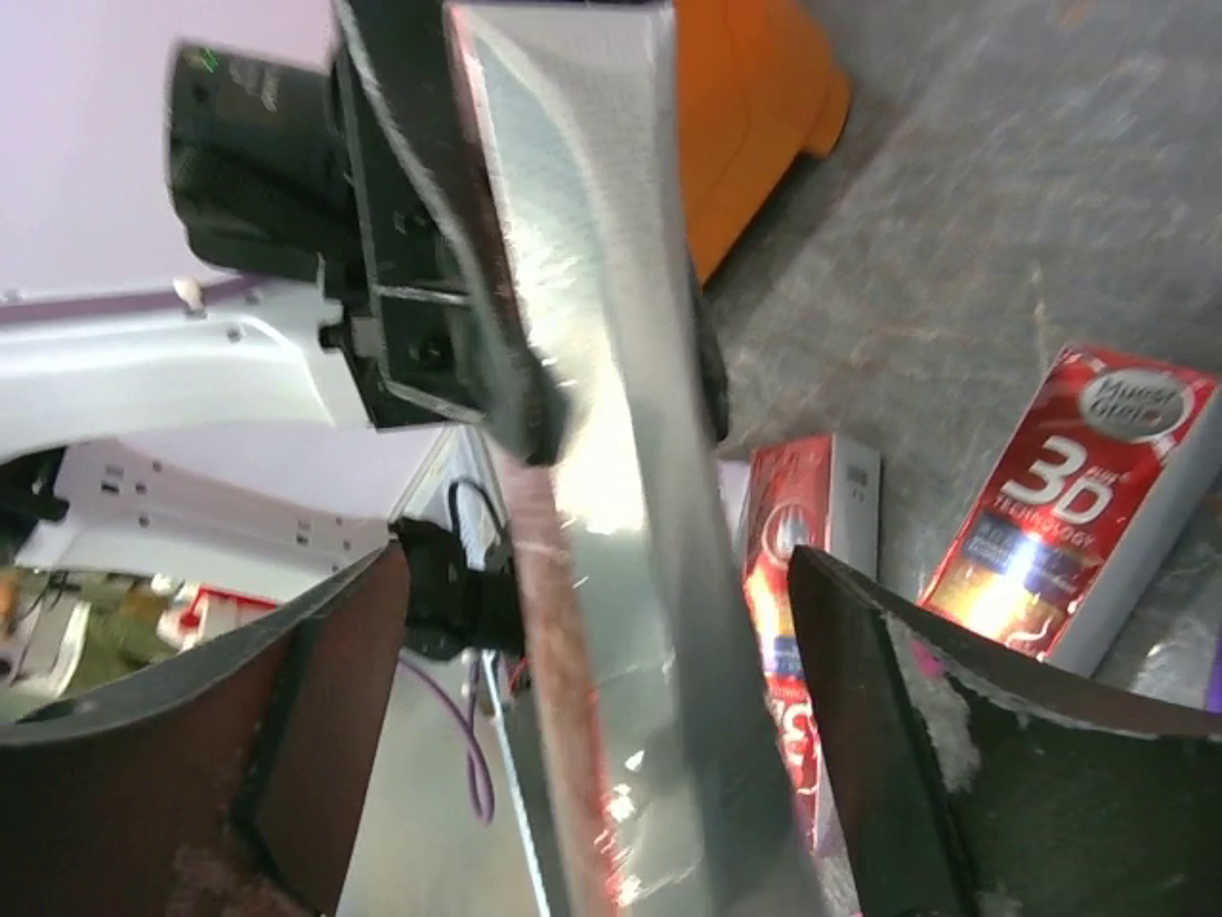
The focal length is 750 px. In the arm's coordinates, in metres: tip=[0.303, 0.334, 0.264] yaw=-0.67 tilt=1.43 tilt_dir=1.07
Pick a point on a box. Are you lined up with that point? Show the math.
Box: at (611, 480)
Spot straight below the gripper: (1072, 701)
Offset right in the image ≈ 0.031 m (measured parallel to the ground, though from here the point appears left of the landing spot)
Offset up in the image ≈ 0.000 m
Image right, in the arm's axes = (cos(yaw), sin(yaw)) = (cos(-0.67), sin(-0.67)) = (0.784, -0.621)
Image up, in the arm's axes = (-sin(yaw), cos(yaw)) = (0.621, 0.784)
Move = offset right × image right + offset up × image up = 0.031 × (0.784, -0.621) + 0.000 × (0.621, 0.784) = (0.024, -0.019) m
New position = tip + move = (0.303, 0.334) + (0.024, -0.019) = (0.327, 0.315) m
Distance to move = √(0.024² + (-0.019)²) = 0.031 m
Lined up (within 0.02 m)? 0.031 ≥ 0.02, so no
